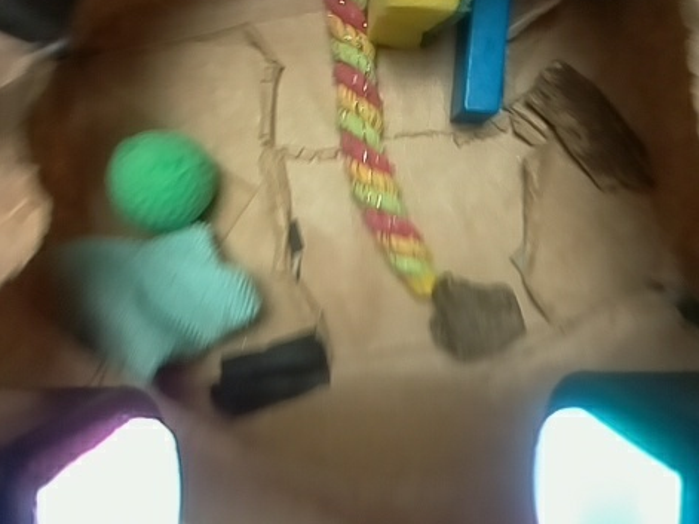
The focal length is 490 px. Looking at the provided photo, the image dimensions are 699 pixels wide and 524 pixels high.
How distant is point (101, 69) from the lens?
22.0 centimetres

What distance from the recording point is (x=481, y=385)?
0.214 m

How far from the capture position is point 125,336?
188mm

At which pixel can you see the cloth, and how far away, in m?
(166,297), 0.193 m

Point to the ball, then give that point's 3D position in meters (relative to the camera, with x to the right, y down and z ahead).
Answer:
(162, 177), at (-0.073, -0.033, 0.187)

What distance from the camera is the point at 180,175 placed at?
0.626ft

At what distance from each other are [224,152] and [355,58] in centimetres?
7.2

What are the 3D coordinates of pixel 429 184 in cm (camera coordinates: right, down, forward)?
(3.6, -3.4, 21.8)

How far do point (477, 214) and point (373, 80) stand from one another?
7.4 centimetres

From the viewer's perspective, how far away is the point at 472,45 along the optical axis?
188 mm

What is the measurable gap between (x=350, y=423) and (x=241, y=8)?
194mm

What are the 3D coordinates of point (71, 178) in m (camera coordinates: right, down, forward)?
(-0.126, -0.037, 0.215)

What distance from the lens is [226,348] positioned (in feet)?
0.713

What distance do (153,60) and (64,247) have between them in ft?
0.310

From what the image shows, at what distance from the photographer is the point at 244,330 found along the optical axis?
0.218 m

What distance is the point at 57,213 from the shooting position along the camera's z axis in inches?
8.19
